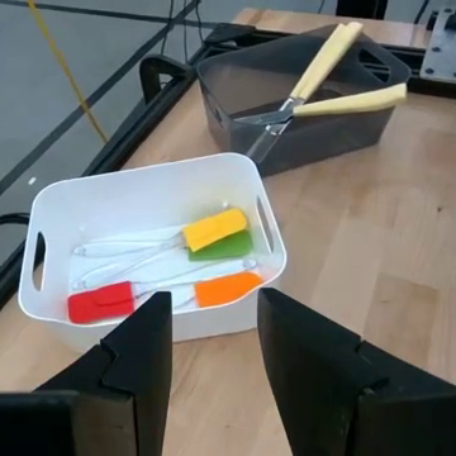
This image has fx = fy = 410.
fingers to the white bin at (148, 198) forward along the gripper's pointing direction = 0.28 metres
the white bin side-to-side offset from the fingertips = 0.03 metres left
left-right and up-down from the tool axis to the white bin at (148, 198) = 0.03 metres left and 0.05 metres down
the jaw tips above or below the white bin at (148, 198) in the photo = below
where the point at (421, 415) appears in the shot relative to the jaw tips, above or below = below
